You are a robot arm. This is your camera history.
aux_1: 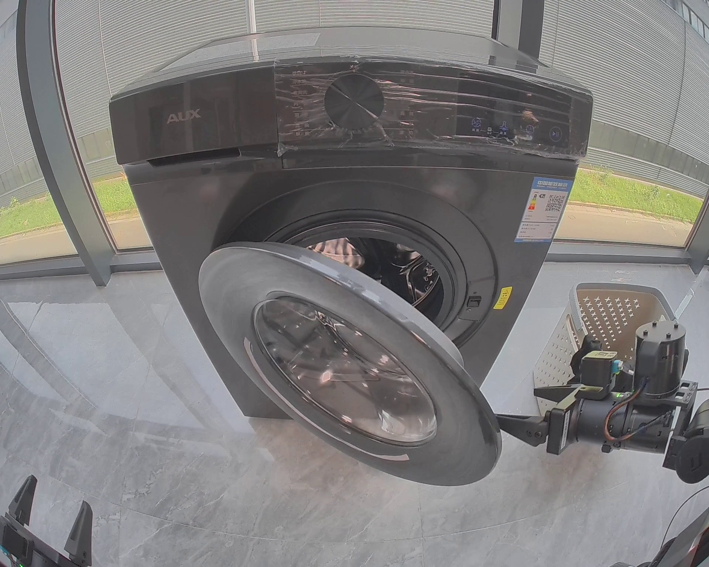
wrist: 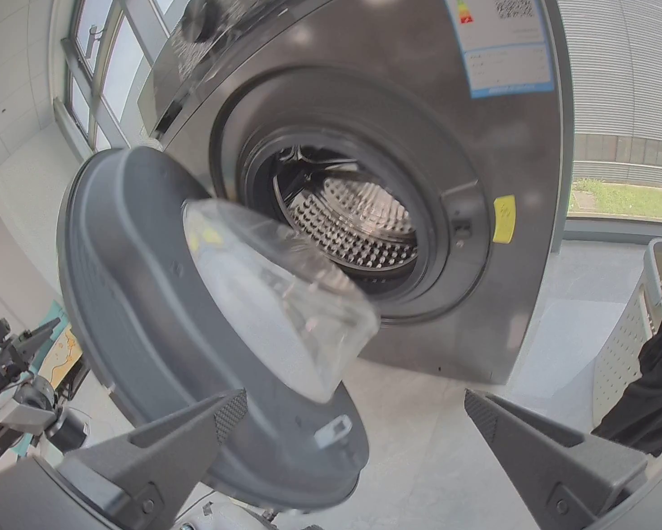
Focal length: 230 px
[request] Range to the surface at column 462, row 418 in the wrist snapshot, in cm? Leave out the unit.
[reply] 43.3
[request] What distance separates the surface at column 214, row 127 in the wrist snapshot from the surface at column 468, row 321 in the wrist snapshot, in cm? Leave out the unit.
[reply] 47.8
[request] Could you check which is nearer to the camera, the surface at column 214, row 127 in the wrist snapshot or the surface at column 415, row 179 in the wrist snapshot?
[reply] surface at column 415, row 179 in the wrist snapshot
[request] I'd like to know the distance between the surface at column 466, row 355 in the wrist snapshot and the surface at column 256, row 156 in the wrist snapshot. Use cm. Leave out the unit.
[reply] 50.3
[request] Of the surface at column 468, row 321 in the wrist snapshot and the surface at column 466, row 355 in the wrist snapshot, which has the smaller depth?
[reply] surface at column 468, row 321 in the wrist snapshot
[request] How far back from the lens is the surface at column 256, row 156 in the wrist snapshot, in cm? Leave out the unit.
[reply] 30.1
